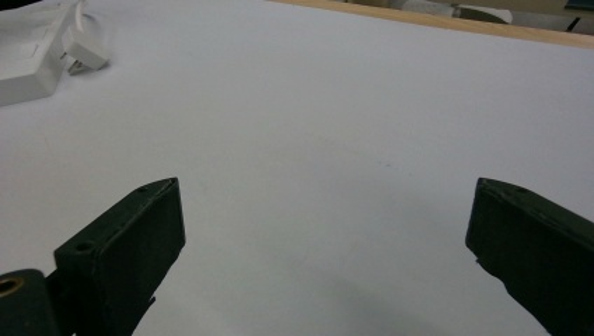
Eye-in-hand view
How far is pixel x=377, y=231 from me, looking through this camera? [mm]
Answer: 163 millimetres
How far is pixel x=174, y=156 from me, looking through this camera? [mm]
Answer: 215 millimetres
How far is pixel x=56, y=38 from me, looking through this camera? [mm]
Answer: 328 millimetres
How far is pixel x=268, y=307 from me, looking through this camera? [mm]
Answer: 139 millimetres
